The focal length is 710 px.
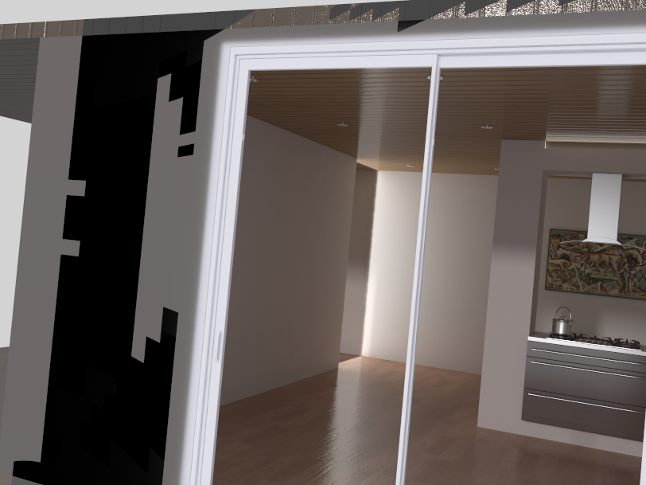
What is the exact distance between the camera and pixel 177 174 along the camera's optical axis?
393 centimetres

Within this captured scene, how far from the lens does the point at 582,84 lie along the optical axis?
4.31 meters

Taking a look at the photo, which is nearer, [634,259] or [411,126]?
[411,126]

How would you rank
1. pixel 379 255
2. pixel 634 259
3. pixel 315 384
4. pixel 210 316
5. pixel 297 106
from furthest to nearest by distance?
1. pixel 379 255
2. pixel 634 259
3. pixel 315 384
4. pixel 297 106
5. pixel 210 316

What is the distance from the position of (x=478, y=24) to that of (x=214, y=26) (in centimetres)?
147

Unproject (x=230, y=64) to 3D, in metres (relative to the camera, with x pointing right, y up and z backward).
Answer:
(-0.50, 0.97, -3.83)

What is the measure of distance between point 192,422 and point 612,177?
4.39 m

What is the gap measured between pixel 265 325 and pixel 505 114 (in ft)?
10.6

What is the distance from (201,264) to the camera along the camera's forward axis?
12.6ft

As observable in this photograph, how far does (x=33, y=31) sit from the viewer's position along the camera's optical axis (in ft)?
14.5

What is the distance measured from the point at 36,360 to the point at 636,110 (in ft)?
14.1

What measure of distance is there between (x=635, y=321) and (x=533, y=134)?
12.6 feet

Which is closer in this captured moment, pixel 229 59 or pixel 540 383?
pixel 229 59

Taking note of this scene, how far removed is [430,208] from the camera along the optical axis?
9.91m

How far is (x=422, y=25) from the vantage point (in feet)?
11.1

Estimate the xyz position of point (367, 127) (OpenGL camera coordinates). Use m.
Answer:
(0.42, 1.08, -6.65)

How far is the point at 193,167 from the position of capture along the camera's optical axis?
153 inches

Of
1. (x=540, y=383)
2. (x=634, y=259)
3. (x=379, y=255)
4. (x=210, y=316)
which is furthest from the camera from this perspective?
(x=379, y=255)

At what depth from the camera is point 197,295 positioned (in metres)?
3.85

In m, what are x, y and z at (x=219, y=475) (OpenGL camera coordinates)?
(-0.68, -1.53, -4.69)

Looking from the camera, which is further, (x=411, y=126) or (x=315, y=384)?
(x=315, y=384)

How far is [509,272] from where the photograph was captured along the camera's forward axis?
6553 mm

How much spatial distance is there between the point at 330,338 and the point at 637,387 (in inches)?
149
